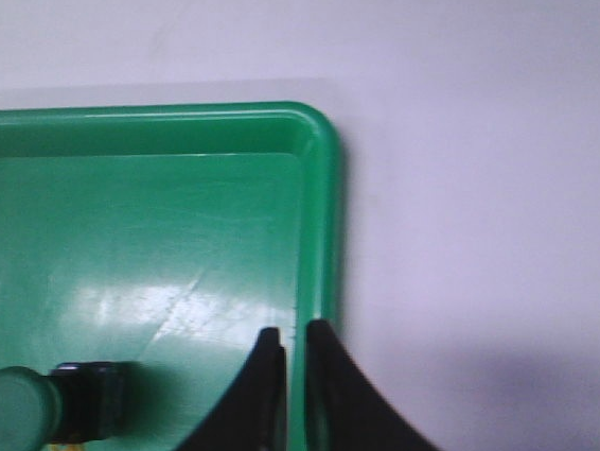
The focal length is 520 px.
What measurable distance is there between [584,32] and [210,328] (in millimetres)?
264

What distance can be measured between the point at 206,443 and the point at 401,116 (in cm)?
25.4

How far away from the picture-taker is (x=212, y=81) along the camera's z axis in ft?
1.034

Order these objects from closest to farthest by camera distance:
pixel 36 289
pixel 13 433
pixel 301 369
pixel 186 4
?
pixel 13 433, pixel 301 369, pixel 36 289, pixel 186 4

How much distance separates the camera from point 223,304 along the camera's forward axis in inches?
11.22

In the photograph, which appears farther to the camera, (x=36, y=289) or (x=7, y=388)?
(x=36, y=289)

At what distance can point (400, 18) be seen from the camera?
1.020 ft

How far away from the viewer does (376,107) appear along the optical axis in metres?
0.300

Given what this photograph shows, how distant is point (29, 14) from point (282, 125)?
200 mm

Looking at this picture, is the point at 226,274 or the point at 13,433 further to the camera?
the point at 226,274

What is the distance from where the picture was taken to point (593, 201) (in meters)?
0.275

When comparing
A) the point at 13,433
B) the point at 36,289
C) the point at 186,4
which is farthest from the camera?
the point at 186,4

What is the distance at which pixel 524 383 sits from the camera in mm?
260

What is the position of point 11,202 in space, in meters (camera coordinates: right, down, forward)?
(-0.174, -0.014, 0.314)

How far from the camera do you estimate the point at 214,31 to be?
0.323m

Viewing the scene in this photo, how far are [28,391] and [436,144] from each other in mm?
230

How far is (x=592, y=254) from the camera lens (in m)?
0.269

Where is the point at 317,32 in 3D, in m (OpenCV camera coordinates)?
(0.010, -0.116, 0.314)

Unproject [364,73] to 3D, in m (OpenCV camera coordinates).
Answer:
(0.037, -0.088, 0.306)

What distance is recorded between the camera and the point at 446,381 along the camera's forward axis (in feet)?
0.866

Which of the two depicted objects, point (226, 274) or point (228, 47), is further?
point (228, 47)

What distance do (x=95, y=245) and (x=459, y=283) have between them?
0.204 meters

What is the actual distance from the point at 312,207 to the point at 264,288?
5.2 centimetres
